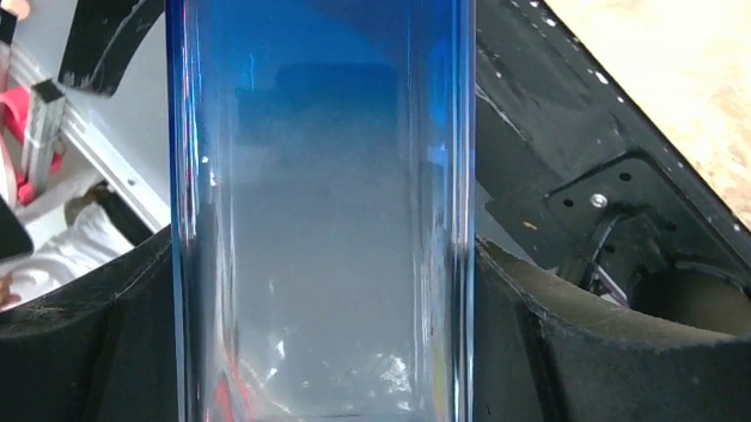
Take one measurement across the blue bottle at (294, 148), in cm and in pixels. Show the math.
Physical size ≈ 6.0 cm
Opposite edges: (172, 148), (471, 148)
Size in the image = 471 - 172 = 299 px
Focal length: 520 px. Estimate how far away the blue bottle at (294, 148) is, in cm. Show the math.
Depth = focal length · physical size / size in the image = 520 · 6.0 / 299 = 10.4 cm
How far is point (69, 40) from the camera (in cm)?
15.5
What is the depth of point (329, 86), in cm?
10.2
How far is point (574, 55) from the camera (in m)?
0.29
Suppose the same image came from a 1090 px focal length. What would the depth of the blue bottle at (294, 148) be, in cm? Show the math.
Depth = focal length · physical size / size in the image = 1090 · 6.0 / 299 = 21.9 cm
